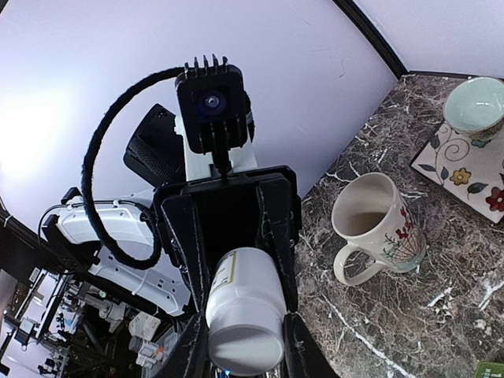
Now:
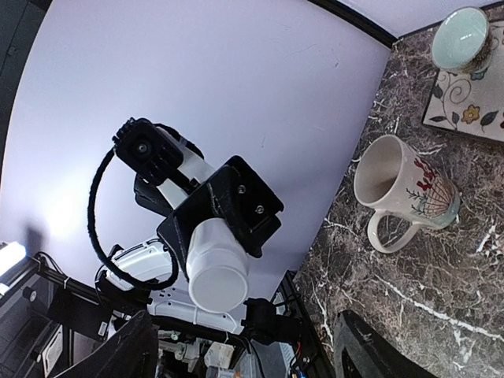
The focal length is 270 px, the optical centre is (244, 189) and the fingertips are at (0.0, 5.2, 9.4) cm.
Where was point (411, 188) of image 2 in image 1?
[389, 234]
